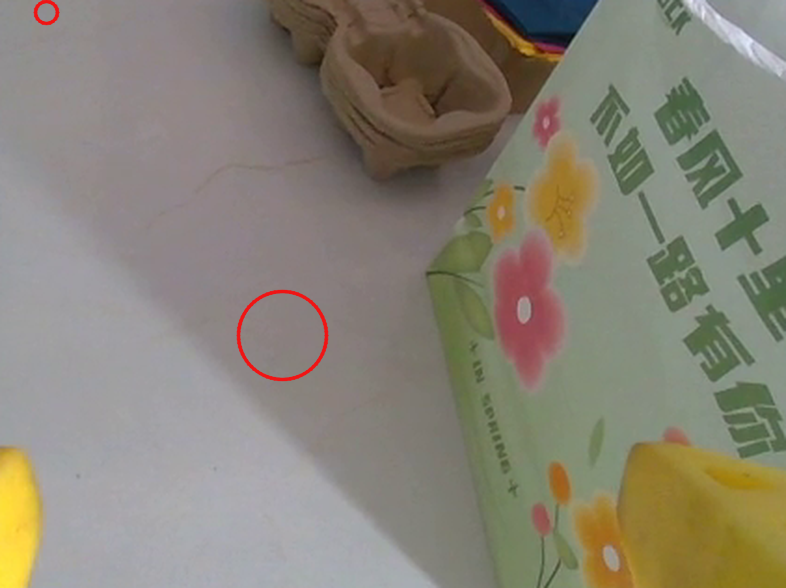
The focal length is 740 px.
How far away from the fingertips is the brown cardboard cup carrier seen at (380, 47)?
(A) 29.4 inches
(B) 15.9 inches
(B) 15.9 inches
